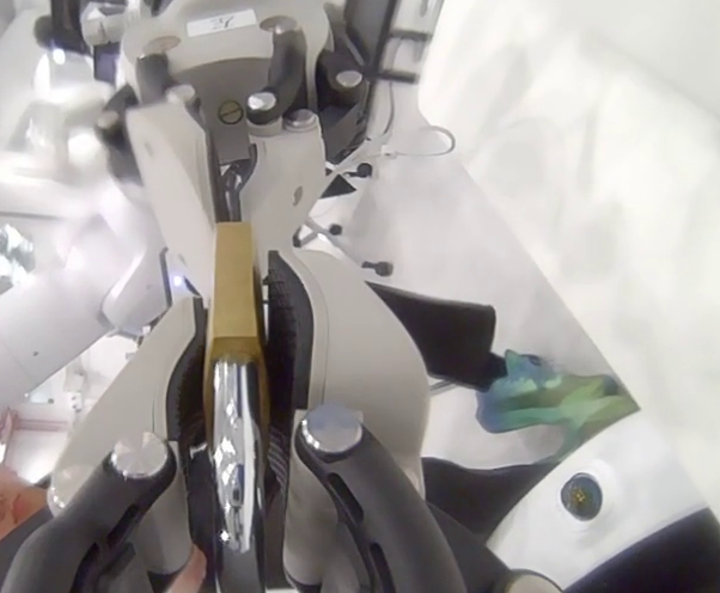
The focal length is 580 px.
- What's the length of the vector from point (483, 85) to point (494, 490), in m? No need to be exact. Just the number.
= 0.60
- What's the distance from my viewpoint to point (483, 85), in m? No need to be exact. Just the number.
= 0.44
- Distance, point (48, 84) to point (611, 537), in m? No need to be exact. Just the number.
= 6.23
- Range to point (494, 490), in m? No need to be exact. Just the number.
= 0.85
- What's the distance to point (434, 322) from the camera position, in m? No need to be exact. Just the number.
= 1.17
